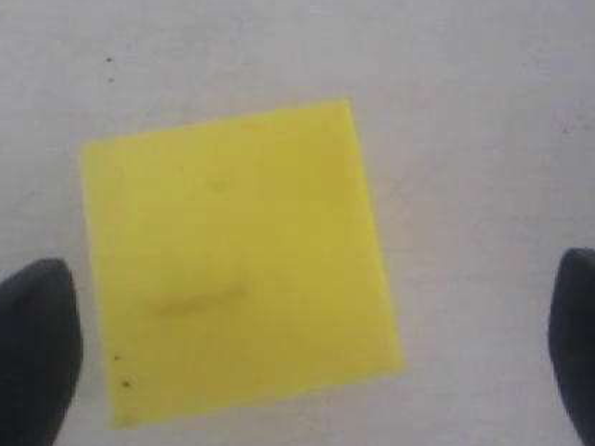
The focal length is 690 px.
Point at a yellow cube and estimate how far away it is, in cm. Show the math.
Location: (237, 260)
Edges: (94, 286), (375, 236)
Size in pixels = √((375 − 94)² + (286 − 236)²) = 285 px
Actual size ≈ 6.2 cm
Distance = focal length × actual size / size in pixels = 690 × 6.2 / 285 = 15.0 cm
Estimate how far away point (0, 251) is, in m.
0.208
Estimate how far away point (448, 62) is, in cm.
22.7
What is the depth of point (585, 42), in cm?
22.9
